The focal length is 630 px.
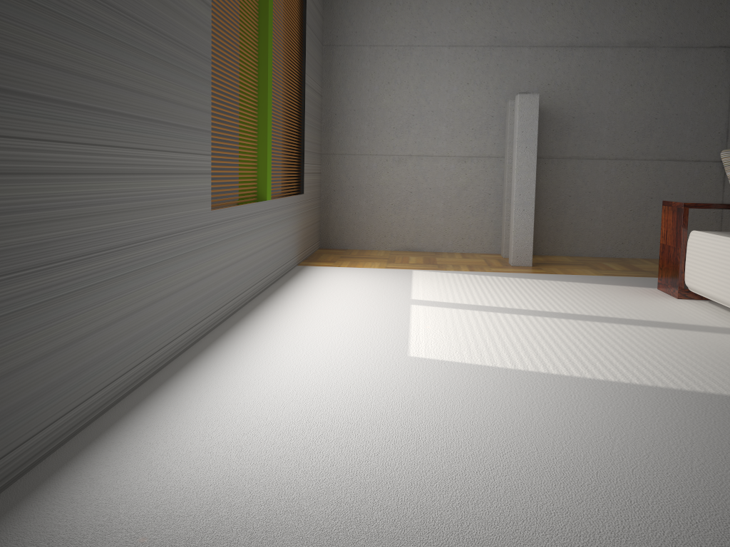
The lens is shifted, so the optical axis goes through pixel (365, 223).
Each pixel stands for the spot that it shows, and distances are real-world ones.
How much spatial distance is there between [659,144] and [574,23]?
162 cm

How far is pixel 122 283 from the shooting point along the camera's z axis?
7.82ft

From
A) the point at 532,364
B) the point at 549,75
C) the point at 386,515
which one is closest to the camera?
the point at 386,515

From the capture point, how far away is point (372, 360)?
2.99 meters

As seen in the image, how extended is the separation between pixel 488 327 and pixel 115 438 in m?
2.24

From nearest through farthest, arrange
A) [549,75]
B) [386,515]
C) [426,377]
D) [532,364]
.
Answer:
[386,515] < [426,377] < [532,364] < [549,75]

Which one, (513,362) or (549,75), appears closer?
(513,362)

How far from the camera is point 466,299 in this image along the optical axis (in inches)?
177

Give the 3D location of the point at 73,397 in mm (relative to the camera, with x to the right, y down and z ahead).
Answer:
(-954, 570, 2064)

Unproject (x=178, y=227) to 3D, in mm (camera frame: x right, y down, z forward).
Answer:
(-868, 21, 2935)

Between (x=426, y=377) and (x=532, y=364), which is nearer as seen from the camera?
(x=426, y=377)

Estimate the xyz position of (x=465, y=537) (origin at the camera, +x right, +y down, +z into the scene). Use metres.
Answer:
(0.25, 0.77, 1.55)

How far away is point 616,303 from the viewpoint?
4.45 meters

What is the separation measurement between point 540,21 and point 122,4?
555 centimetres

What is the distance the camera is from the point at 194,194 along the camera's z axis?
314 centimetres

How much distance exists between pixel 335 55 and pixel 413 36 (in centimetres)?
90

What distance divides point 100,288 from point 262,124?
2.59 m

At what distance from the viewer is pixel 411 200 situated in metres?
7.17

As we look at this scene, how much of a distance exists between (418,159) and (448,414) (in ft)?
16.5

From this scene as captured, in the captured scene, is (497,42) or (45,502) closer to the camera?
(45,502)

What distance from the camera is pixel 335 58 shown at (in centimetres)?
712

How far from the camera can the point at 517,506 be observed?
1.69m

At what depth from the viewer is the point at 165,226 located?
2.78 meters
